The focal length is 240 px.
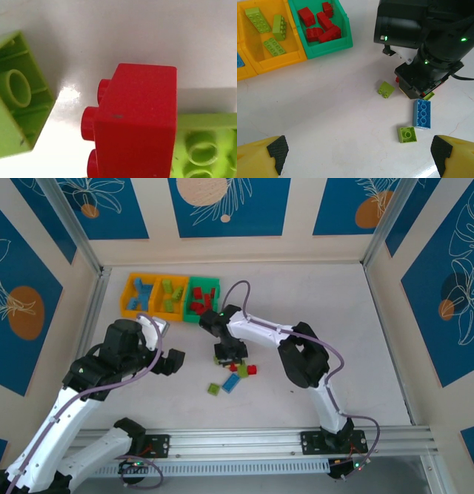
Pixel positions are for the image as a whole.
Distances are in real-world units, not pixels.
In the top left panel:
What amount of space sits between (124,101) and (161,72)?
2.0 cm

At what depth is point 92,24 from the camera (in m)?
0.087

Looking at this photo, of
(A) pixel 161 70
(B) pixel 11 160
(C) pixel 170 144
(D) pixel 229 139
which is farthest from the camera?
(B) pixel 11 160

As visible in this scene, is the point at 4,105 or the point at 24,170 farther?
the point at 24,170

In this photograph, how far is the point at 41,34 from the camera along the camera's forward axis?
89mm

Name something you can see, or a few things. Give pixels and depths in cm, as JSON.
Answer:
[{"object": "glossy red studded brick", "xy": [134, 133], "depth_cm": 5.5}]

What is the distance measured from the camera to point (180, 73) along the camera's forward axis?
3.73 inches

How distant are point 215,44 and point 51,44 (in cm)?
6.0

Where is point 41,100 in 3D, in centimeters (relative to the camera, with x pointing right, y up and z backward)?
(-2.9, -0.5, -9.3)

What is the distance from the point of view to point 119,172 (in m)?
0.062

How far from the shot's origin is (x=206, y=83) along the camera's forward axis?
0.096m

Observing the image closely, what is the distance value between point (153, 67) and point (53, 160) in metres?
0.072

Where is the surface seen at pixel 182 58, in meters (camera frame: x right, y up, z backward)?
(0.024, 0.011, -0.092)

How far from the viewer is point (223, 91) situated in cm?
9.8

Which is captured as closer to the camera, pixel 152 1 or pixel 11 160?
pixel 152 1

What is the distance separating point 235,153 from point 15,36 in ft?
0.315

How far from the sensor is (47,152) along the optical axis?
115 millimetres

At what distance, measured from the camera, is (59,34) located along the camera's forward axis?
0.089 m
